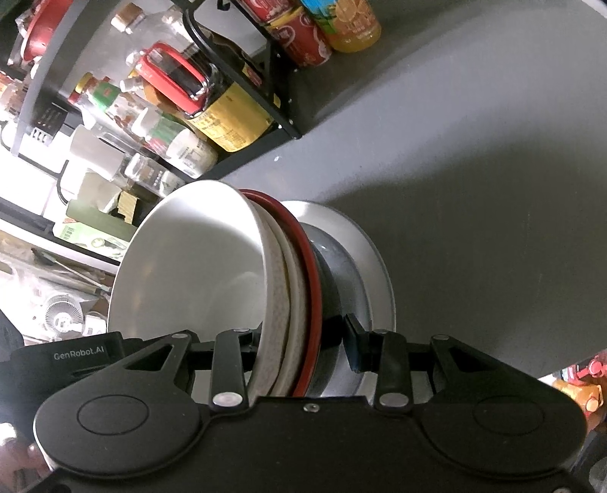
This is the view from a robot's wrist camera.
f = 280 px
Input: what is distance of point x=82, y=217 to the camera
Output: 340 millimetres
Input: From where this photo was taken, how far away is point x=416, y=242?
Output: 213 millimetres
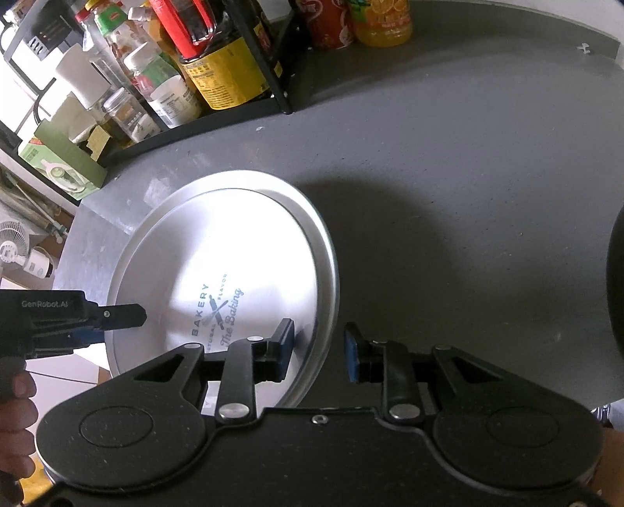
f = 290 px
Input: what is distance of point x=101, y=139 to the camera
Output: 379 millimetres
Input: From where this photo was taken, how far away is point x=222, y=305?
Output: 184 millimetres
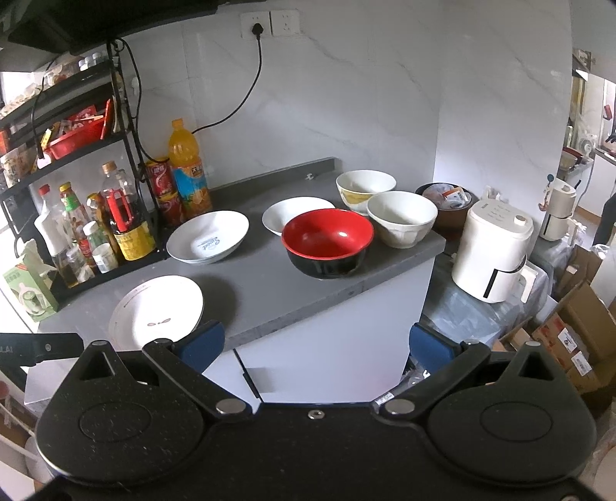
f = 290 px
Input: what is distance of point x=507, y=186 to the camera
Output: 893 millimetres
Input: From where this photo was taken, how far away is point x=300, y=378?
Output: 613 millimetres
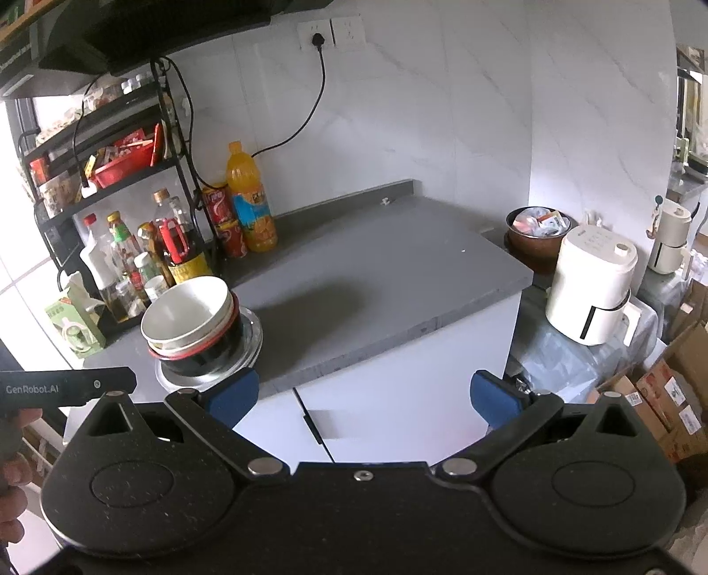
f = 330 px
Input: what is distance of point x=425, y=76 to the camera
Output: 778 millimetres
Input: From where this photo was taken, how far away is point x=333, y=355?
Output: 495 millimetres
